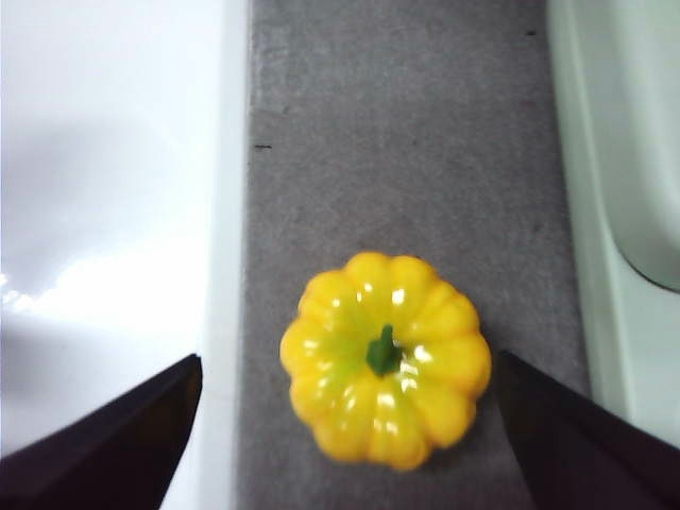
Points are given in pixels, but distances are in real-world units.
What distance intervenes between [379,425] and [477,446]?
6.9 centimetres

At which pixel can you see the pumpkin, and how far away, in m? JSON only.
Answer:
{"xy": [385, 356], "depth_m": 0.165}

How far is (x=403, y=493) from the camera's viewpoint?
20.5 cm

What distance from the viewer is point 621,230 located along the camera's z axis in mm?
167

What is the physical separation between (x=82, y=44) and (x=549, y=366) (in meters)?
0.290

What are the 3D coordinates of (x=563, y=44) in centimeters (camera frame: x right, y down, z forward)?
(9.1, -8.8, 20.3)

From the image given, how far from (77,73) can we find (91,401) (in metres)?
0.170

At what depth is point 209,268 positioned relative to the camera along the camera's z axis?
230 mm

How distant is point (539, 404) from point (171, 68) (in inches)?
9.62

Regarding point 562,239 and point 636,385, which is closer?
point 636,385

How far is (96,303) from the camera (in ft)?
0.745

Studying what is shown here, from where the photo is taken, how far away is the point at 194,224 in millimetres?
236

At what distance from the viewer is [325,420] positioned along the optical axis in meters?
0.167

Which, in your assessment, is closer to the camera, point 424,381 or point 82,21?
point 424,381

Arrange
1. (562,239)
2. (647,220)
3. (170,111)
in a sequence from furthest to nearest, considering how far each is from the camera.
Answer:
(170,111) > (562,239) > (647,220)

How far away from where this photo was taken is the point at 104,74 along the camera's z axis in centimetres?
25.6

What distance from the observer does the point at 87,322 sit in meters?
0.225

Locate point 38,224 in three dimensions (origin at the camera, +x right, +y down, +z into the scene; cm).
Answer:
(-15.2, -1.4, 23.7)
